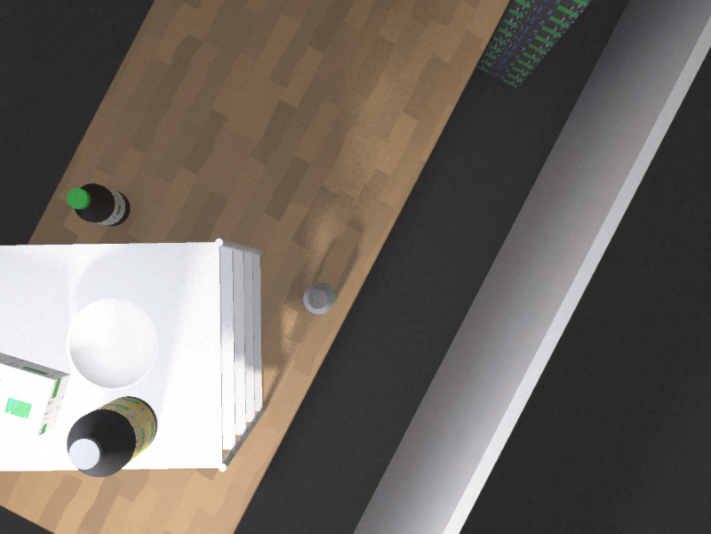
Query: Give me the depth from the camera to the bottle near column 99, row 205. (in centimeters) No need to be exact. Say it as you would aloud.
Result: one hundred sixty-six centimetres
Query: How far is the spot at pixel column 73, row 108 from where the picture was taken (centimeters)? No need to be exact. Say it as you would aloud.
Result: two hundred sixty-six centimetres
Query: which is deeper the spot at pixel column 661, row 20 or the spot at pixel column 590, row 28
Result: the spot at pixel column 590, row 28
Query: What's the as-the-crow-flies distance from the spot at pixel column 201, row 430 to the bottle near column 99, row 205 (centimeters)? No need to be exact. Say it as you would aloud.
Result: fifty-two centimetres
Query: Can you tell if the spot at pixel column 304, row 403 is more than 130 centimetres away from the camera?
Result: yes
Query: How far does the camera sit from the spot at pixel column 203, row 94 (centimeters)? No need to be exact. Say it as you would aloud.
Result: one hundred eighty-three centimetres
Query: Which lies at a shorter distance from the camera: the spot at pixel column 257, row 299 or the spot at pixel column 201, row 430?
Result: the spot at pixel column 201, row 430
